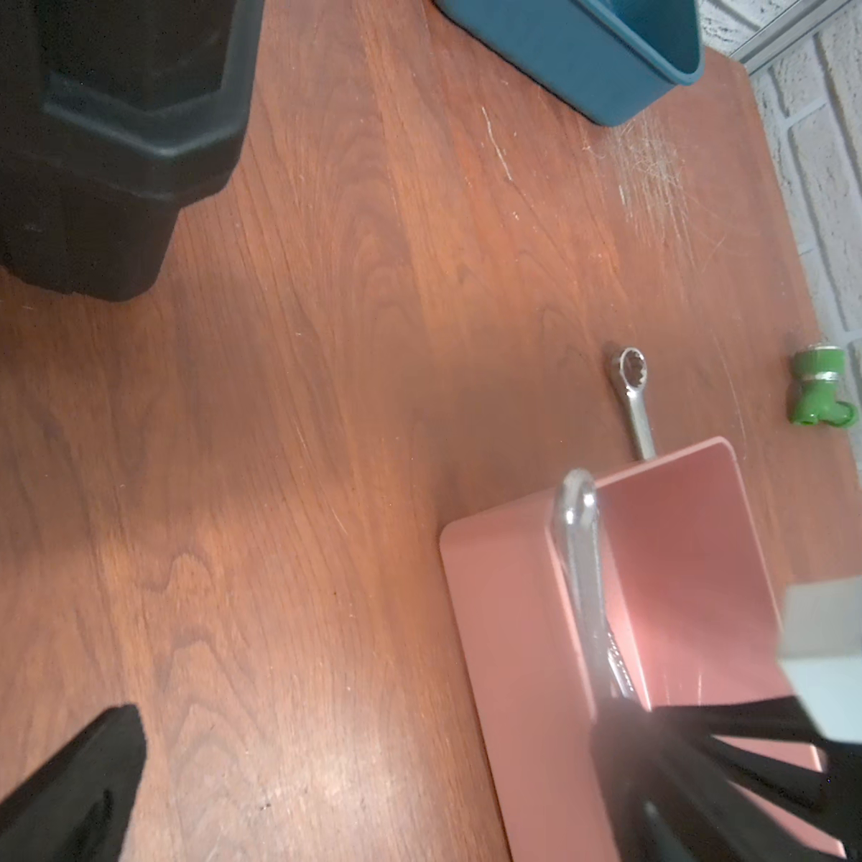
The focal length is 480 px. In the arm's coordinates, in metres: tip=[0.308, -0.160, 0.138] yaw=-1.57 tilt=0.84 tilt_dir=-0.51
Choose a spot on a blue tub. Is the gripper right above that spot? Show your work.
Blue tub: pixel (606, 52)
Going straight down, the gripper lands at: (234, 630)
Gap right in the picture ≈ 0.223 m
Gap up in the picture ≈ 0.352 m
Picture right, in the arm's axes = (cos(yaw), sin(yaw)) = (cos(-1.57), sin(-1.57)) = (0.001, -1.000)
Picture up, in the arm's axes = (-sin(yaw), cos(yaw)) = (1.000, 0.001)
Move = gap right × picture right + gap up × picture up = 0.223 × (0.001, -1.000) + 0.352 × (1.000, 0.001) = (0.352, -0.223) m
Target = tip + move = (0.308, -0.160) + (0.352, -0.223) = (0.660, -0.383) m
Distance to move = √(0.352² + (-0.223)²) = 0.417 m
Lined up (within 0.02 m)? 0.417 ≥ 0.02, so no
